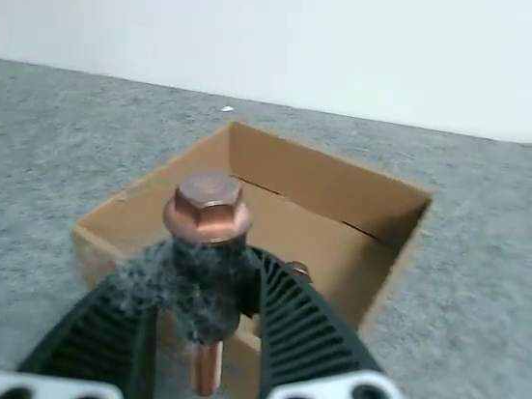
Which lies at the greater depth: the box or the copper bolt located at (207, 211)? The box.
Could you tell me whether the copper bolt located at (207, 211) would fit into a gap 2 in wide? Yes.
